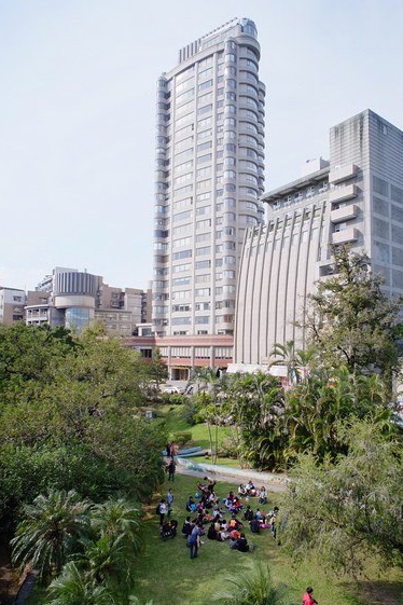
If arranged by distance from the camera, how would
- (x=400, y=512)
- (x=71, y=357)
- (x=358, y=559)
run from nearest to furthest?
(x=400, y=512) → (x=358, y=559) → (x=71, y=357)

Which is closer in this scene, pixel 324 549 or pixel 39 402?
pixel 324 549

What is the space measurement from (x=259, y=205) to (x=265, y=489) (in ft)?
212

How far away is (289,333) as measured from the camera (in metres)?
62.5

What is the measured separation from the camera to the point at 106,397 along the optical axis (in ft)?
85.5

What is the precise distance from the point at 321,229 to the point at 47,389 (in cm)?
4908

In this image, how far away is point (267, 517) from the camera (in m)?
19.5

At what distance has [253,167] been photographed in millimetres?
79155

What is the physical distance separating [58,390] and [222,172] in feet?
211

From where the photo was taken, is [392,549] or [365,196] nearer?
[392,549]

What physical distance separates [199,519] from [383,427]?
11.1m

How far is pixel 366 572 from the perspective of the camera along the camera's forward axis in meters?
15.2

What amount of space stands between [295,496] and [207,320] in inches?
2469

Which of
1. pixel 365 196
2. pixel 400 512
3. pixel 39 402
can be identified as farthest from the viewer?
pixel 365 196

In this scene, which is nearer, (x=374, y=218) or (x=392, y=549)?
(x=392, y=549)

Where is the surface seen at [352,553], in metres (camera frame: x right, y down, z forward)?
(5.00, 8.28, 12.74)

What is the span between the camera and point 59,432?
66.3 ft

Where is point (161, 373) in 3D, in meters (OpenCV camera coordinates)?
(-5.79, 10.30, 58.15)

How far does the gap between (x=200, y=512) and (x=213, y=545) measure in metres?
2.53

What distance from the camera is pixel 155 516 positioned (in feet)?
68.9

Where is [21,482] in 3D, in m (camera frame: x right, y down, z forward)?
(-7.30, 7.30, 16.17)

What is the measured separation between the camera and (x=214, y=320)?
7559 centimetres

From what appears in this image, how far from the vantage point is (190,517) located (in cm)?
1997
